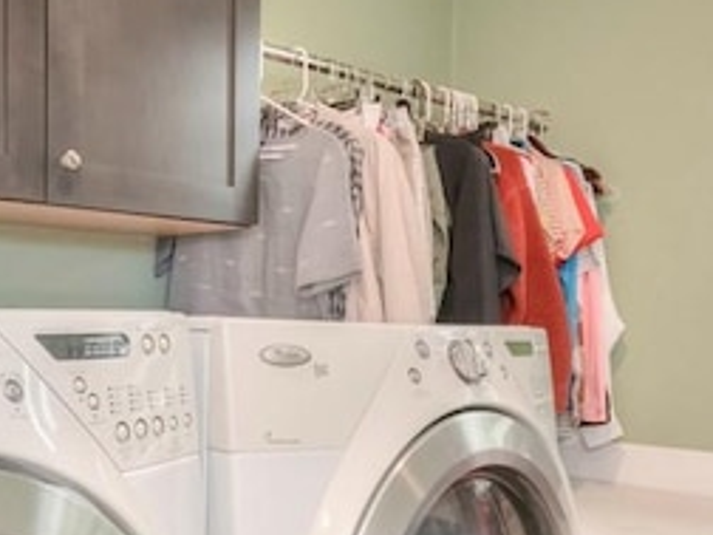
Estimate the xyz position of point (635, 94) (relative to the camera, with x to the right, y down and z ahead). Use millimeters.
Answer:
(660, -416, 2224)

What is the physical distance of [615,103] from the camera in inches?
88.6

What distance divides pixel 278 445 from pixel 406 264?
743mm

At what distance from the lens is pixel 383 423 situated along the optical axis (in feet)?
3.36

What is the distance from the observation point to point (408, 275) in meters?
1.62

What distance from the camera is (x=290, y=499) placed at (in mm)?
919

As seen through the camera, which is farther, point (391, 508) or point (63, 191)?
point (63, 191)

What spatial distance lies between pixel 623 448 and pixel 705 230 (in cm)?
56

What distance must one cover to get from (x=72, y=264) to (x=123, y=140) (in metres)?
0.41

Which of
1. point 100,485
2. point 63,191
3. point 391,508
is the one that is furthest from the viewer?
point 63,191

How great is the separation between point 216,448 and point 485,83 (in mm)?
1819

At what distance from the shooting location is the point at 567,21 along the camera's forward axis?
2.35 meters

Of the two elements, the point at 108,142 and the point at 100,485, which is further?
the point at 108,142

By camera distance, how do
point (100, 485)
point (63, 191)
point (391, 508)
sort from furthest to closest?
point (63, 191) > point (391, 508) > point (100, 485)

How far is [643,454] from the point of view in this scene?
2.11 m

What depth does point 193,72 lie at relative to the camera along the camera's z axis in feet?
4.54

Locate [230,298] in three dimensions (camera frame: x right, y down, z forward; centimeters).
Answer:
(-26, 7, 162)

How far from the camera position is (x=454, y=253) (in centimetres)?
180

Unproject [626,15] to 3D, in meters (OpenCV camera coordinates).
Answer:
(0.64, -0.62, 2.26)

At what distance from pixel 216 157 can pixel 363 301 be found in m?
0.39

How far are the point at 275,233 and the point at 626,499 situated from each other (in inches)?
41.0

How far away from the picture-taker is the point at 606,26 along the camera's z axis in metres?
2.28
